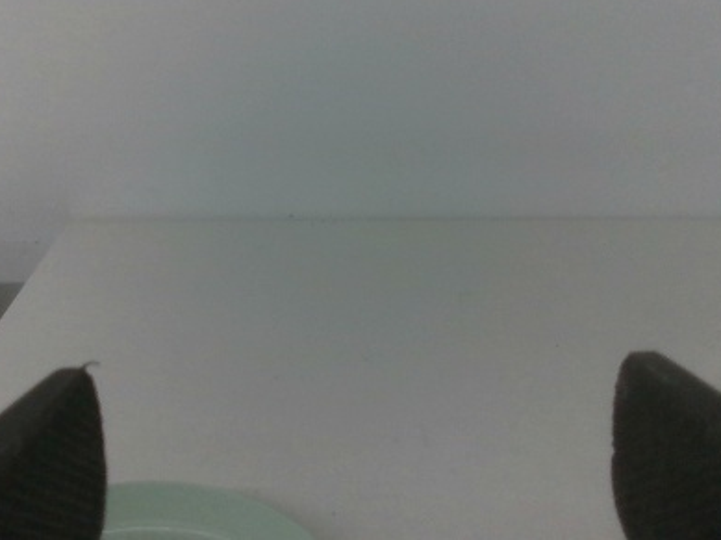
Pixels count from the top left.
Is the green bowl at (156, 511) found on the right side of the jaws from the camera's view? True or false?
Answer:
false
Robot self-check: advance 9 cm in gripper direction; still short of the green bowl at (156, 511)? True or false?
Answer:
true
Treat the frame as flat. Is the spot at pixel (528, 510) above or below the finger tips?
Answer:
below
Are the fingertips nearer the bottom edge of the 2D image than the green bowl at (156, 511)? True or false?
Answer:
false
